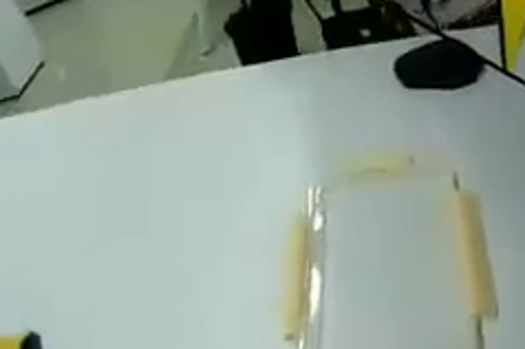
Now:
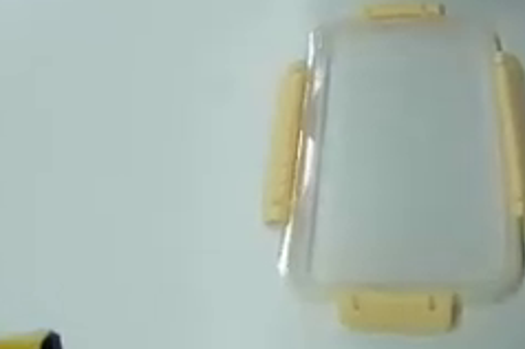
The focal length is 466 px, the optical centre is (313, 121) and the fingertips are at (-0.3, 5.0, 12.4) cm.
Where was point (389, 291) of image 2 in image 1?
out of view
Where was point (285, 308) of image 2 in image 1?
out of view
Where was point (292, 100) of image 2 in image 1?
[298, 243]
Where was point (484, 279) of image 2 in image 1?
out of view
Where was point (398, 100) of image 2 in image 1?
[380, 236]
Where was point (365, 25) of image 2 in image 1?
[353, 178]
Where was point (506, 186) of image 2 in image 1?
[465, 292]
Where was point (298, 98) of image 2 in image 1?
[303, 241]
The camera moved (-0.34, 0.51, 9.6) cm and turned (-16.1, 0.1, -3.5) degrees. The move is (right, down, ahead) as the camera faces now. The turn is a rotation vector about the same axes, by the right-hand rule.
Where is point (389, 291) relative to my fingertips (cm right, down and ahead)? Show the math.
In image 1: out of view, so can't triangulate
Depth ≈ 24.6 cm
Right of the camera ≈ 4.3 cm
Down from the camera ≈ 9.5 cm
From the fingertips = (right, down, depth) − fingertips = (4.3, 9.5, 24.6) − (-0.3, 5.0, 12.4) = (4.6, 4.5, 12.2) cm
Between the fingers? no
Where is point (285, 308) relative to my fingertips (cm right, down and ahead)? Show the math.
In image 1: out of view, so can't triangulate
Depth ≈ 25.4 cm
Right of the camera ≈ -1.6 cm
Down from the camera ≈ 10.8 cm
From the fingertips = (right, down, depth) − fingertips = (-1.6, 10.8, 25.4) − (-0.3, 5.0, 12.4) = (-1.3, 5.8, 13.0) cm
Between the fingers? no
